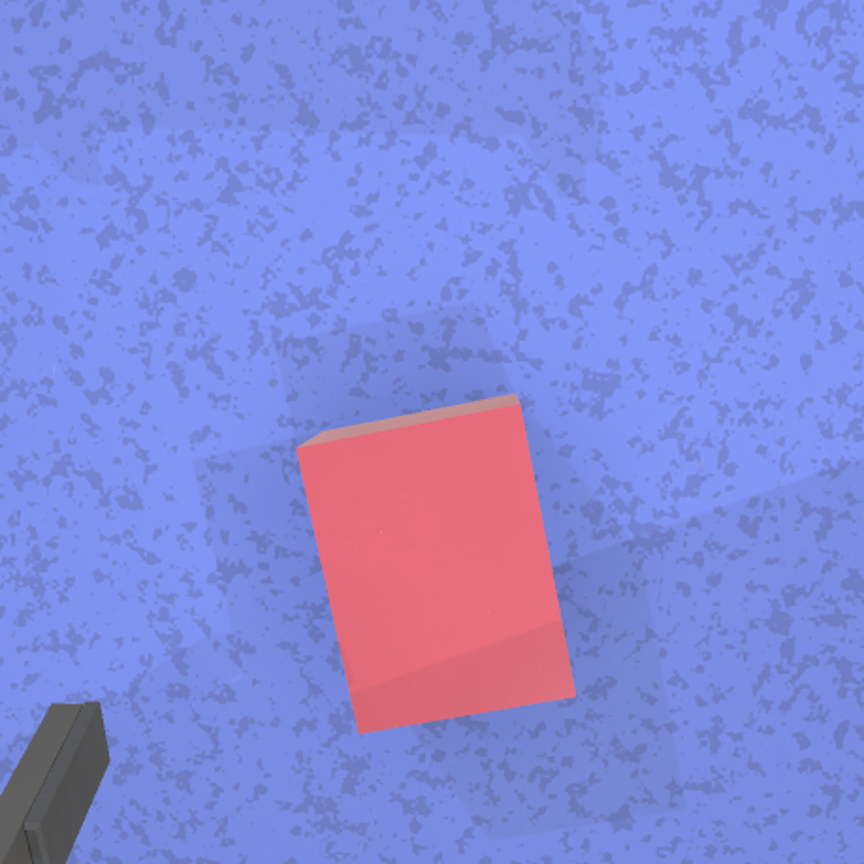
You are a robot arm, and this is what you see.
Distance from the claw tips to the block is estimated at 10 centimeters.
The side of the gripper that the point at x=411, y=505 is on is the left.
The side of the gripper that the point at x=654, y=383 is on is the right.
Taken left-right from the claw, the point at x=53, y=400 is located 11 centimeters left.
